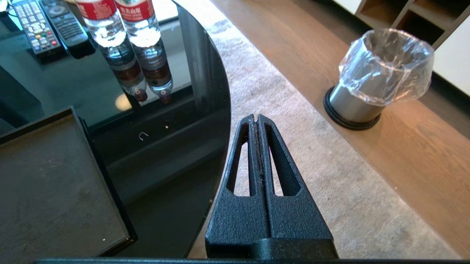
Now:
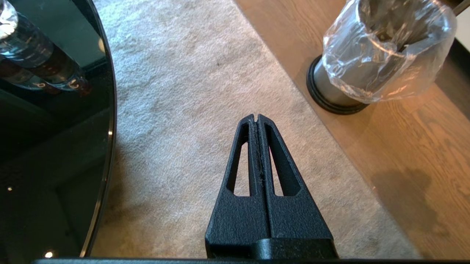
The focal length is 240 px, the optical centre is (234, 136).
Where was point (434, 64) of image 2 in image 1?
[425, 76]
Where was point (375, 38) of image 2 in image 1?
[380, 59]
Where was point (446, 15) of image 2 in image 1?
[424, 46]
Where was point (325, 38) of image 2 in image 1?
[340, 66]
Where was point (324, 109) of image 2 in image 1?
[342, 126]
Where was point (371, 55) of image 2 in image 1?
[379, 70]
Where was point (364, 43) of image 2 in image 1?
[373, 64]
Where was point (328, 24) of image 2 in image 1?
[334, 65]
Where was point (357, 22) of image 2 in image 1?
[365, 51]
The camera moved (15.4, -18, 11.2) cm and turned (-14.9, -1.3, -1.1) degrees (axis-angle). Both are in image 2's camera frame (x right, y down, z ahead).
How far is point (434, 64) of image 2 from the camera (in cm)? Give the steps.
In image 1: (425, 76)
Lens distortion: small
With the camera's turn undone = (425, 76) rotated by (14.9, 1.3, 1.1) degrees = (457, 6)
Parallax in y = 6 - 64 = -58 px
Pixels from centre = 6 - 136 = -130 px
Depth = (focal length * move down - pixels from centre * move ahead) / parallax = (240 * (-18) - (-130) * 11.2) / (-58) = (-4320 - (-1456)) / (-58) = -2864 / (-58) = 49.4 cm
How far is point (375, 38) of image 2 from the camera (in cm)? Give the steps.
In image 1: (380, 59)
Lens distortion: small
With the camera's turn undone = (380, 59) rotated by (14.9, 1.3, 1.1) degrees = (410, -16)
Parallax in y = -16 - 38 = -54 px
Pixels from centre = -16 - 136 = -152 px
Depth = (focal length * move down - pixels from centre * move ahead) / parallax = (240 * (-18) - (-152) * 11.2) / (-54) = (-4320 - (-1702.4)) / (-54) = -2617.6 / (-54) = 48.5 cm
